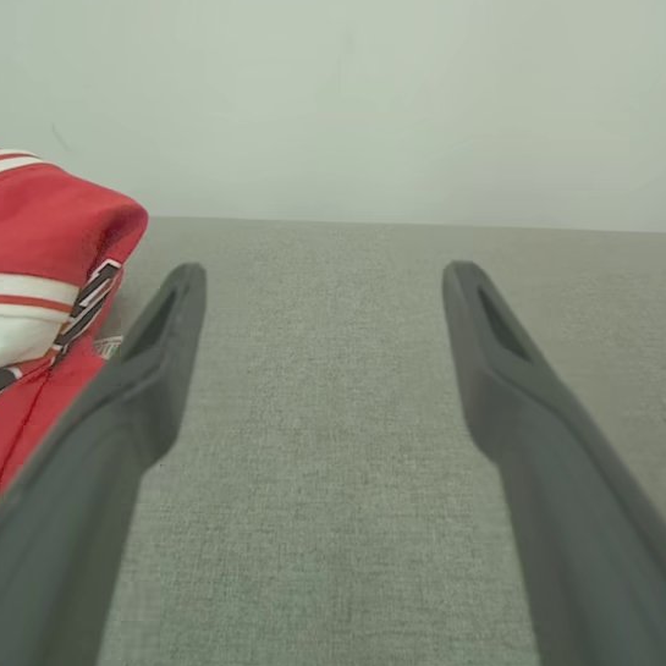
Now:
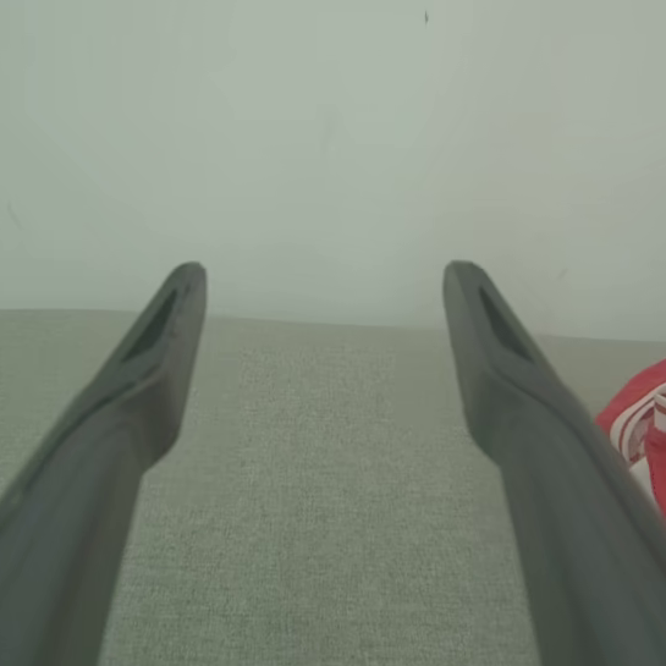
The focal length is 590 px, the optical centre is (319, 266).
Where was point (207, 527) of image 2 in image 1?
[259, 368]
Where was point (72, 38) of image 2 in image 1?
out of view
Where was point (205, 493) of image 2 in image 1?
[256, 344]
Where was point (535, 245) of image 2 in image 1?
[563, 147]
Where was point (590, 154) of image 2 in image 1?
[618, 52]
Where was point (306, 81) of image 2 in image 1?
out of view
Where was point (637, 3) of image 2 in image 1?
out of view
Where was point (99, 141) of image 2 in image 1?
[135, 59]
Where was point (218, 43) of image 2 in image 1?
out of view
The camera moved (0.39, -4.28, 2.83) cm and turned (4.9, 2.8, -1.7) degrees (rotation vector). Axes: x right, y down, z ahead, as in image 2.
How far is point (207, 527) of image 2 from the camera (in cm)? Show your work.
In image 1: (259, 368)
Lens distortion: small
With the camera's turn undone = (259, 368) rotated by (-4.9, -2.8, 1.7) degrees = (224, 419)
Disparity in y = 419 - 527 = -108 px
Pixels from centre = 419 - 266 = 153 px
Depth = (focal length * move down - pixels from centre * move ahead) / disparity = (590 * (-4.28) - 153 * 2.83) / (-108) = (-2525.2 - 432.99) / (-108) = -2958.19 / (-108) = 27.4 cm
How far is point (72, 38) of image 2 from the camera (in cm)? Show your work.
In image 1: out of view, so can't triangulate
Depth ~ 55.6 cm
